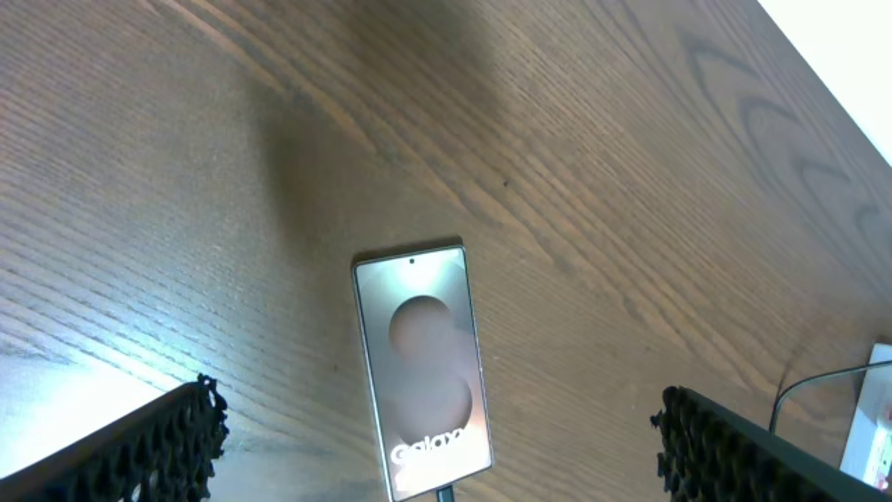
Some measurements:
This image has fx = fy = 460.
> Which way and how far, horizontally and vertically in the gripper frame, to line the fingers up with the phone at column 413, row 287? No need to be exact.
left by 2 cm, down by 8 cm
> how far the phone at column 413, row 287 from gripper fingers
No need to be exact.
20 cm
